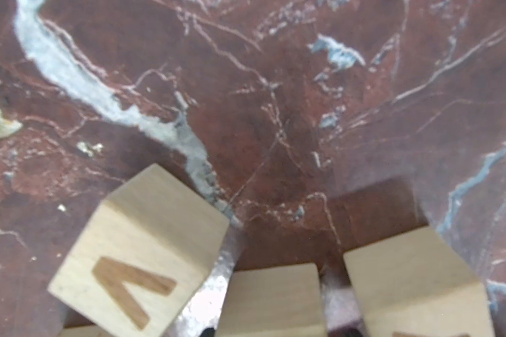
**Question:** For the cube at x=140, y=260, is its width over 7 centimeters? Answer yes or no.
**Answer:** no

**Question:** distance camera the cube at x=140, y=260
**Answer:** Around 7.9 centimeters.

